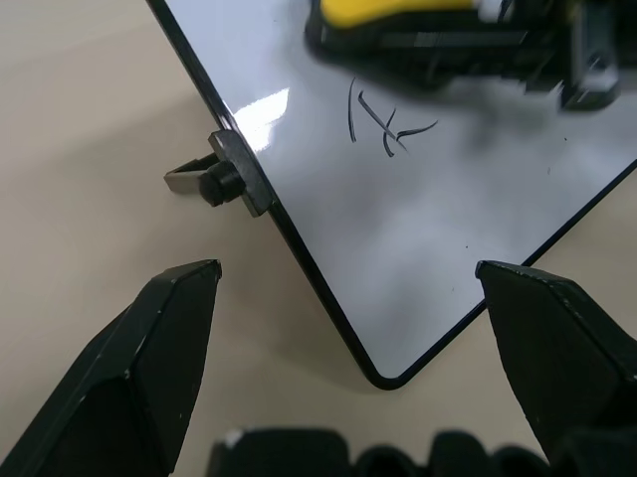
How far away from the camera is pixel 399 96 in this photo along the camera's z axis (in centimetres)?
16.1

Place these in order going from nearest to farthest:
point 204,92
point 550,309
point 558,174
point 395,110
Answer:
1. point 550,309
2. point 204,92
3. point 395,110
4. point 558,174

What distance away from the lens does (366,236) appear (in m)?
0.154

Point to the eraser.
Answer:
[398, 13]

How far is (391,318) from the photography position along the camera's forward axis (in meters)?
0.155

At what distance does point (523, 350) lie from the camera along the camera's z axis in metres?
0.084

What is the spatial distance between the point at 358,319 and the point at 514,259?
0.086 m

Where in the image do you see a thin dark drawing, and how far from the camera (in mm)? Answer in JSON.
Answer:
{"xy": [381, 123], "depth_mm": 158}

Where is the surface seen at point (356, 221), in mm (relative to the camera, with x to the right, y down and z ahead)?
(15, -7, 152)

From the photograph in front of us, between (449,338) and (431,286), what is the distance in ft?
0.074

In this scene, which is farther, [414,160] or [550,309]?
[414,160]

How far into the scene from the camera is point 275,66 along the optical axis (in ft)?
0.464

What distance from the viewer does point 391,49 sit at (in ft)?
0.419

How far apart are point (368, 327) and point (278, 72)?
0.101 m

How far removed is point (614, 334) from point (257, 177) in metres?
0.107

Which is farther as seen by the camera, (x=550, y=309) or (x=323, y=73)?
(x=323, y=73)

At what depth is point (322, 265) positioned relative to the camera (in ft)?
0.479

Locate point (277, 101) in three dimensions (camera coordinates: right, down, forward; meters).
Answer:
(-0.015, -0.050, 0.142)

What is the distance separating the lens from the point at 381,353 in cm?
15.0
